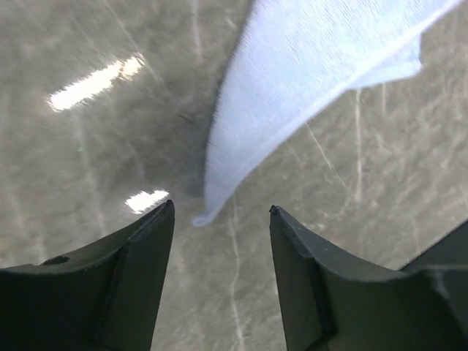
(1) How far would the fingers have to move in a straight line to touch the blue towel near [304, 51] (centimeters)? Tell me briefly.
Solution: approx 13.4 cm
